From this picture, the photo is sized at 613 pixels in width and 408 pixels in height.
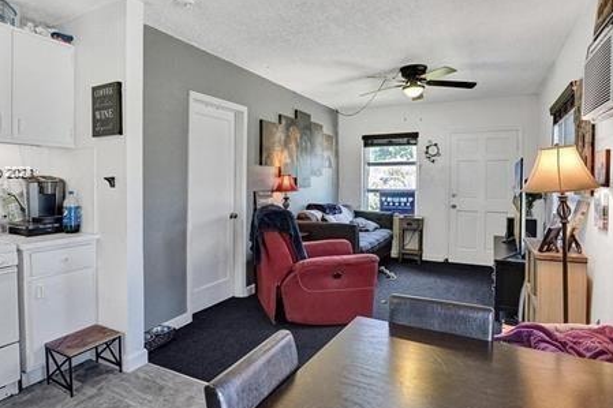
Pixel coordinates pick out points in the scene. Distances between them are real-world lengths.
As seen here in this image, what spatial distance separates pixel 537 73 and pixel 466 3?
2.30 m

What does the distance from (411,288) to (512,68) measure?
106 inches

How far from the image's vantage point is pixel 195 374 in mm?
2624

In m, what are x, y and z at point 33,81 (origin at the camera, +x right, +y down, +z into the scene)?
(-1.87, -0.84, 2.45)

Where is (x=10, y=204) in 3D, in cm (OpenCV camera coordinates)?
(-216, 0, 268)

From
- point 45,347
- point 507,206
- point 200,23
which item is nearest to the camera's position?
point 45,347

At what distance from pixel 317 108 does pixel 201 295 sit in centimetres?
336

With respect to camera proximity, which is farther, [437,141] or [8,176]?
[437,141]

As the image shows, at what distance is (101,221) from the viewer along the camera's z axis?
8.73 feet

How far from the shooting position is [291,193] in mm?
4775

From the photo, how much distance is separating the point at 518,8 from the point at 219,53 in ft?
8.02

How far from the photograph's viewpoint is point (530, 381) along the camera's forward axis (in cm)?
110

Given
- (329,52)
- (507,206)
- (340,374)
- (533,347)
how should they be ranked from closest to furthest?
(340,374) < (533,347) < (329,52) < (507,206)

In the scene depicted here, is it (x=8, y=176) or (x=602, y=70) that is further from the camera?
(x=8, y=176)

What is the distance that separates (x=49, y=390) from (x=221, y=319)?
57.1 inches

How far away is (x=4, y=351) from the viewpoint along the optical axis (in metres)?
2.21

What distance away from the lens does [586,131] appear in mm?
2459

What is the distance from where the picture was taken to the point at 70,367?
7.36ft

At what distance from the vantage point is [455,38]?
10.6ft

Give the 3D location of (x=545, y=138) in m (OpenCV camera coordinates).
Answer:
(2.81, -0.79, 4.75)

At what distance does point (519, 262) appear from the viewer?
3410 mm

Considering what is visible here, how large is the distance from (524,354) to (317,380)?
0.67m
